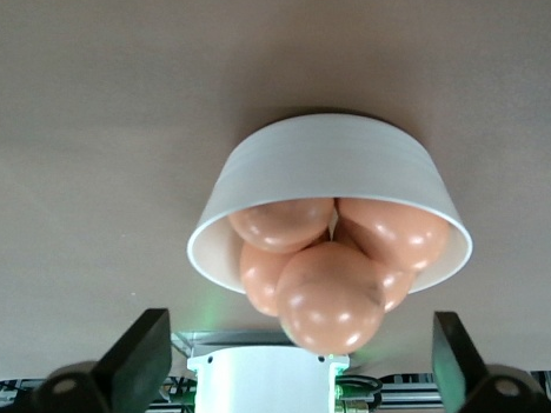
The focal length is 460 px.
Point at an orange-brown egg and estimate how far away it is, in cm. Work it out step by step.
Position in the image: (331, 310)
Endpoints: (324, 244), (336, 353)
Apparent size = sqrt((336 - 324)^2 + (353 - 244)^2) = 110 px
True size ≈ 4.2 cm
Distance = focal length * true size / apparent size = 460 * 4.2 / 110 = 17.6 cm
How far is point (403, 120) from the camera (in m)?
0.186
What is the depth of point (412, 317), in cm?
43.1
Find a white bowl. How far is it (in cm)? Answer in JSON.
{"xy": [311, 154], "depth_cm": 15.9}
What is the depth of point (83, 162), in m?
0.208
